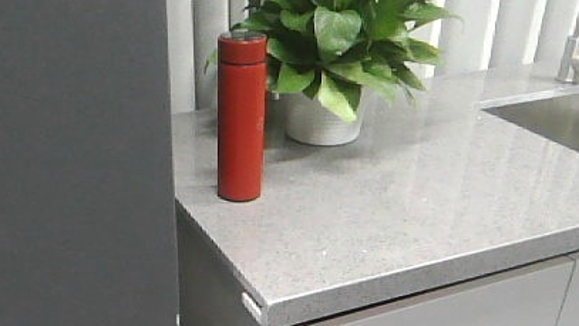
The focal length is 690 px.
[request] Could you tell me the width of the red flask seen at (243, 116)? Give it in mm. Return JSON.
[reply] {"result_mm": 63}
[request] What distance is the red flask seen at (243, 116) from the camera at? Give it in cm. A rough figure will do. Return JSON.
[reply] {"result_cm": 92}
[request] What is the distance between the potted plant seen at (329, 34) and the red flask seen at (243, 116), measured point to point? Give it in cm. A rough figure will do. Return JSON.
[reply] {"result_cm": 17}
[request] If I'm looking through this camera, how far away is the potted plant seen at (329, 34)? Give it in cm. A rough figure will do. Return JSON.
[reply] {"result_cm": 96}
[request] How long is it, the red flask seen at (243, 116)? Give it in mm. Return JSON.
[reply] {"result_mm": 227}
